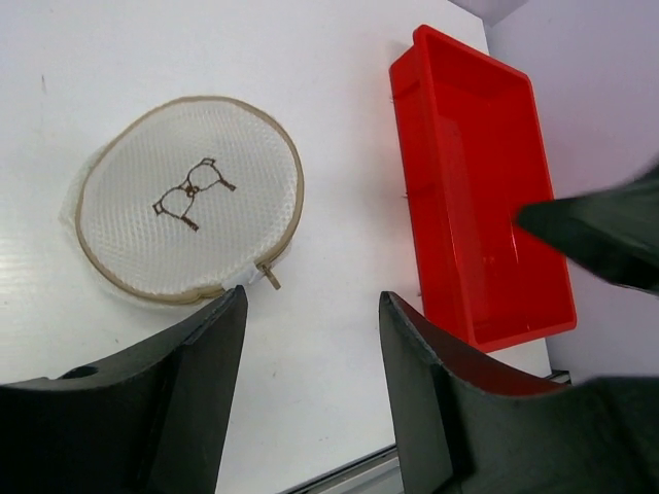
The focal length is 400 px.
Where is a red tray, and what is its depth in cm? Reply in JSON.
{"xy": [495, 287], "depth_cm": 65.7}
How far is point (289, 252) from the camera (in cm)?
44.1
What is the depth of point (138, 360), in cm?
8.2
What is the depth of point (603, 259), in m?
0.256
